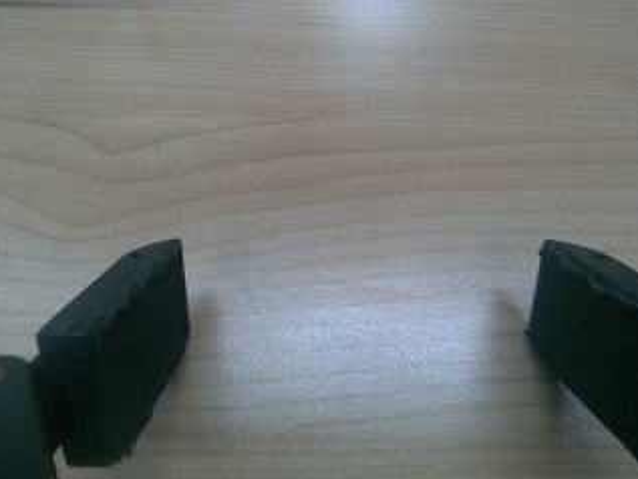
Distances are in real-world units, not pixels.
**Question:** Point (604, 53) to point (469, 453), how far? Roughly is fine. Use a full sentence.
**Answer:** The actual distance between point (604, 53) and point (469, 453) is close to 0.14 meters.

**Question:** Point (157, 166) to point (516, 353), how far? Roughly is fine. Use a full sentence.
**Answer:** The actual distance between point (157, 166) and point (516, 353) is close to 0.11 meters.

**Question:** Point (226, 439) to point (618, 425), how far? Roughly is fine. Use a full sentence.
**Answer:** The actual distance between point (226, 439) and point (618, 425) is close to 0.07 meters.

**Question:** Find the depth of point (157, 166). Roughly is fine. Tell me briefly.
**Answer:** Along the camera's viewing axis, point (157, 166) is 0.13 meters out.

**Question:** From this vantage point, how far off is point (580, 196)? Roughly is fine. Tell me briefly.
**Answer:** Along the camera's viewing axis, point (580, 196) is 0.12 meters out.

